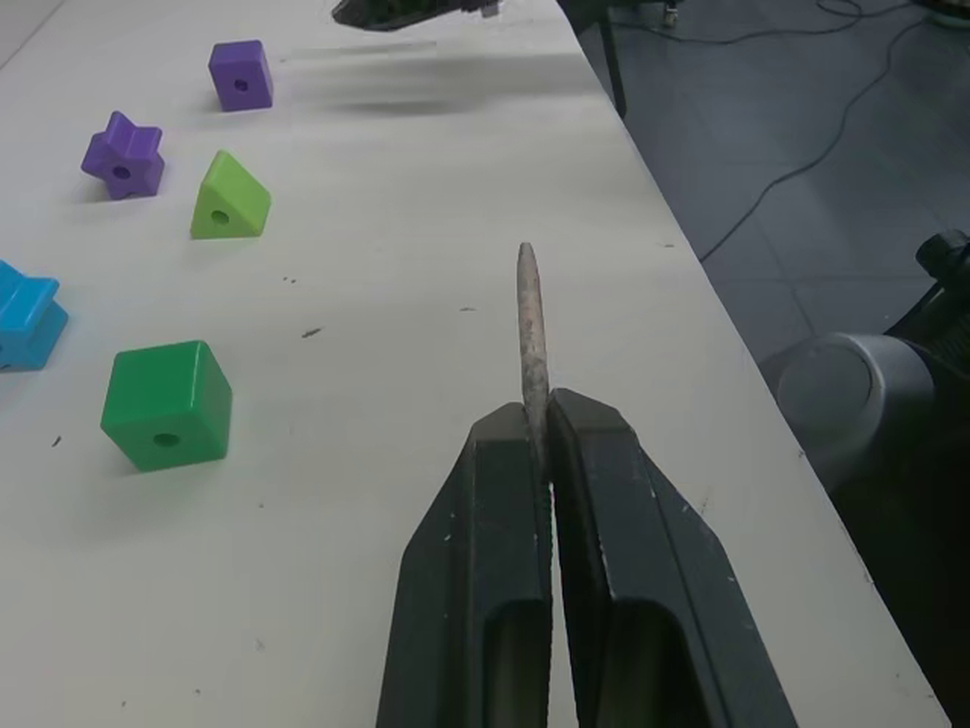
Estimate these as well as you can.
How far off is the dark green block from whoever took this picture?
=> 18.0 cm
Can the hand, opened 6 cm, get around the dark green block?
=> Yes
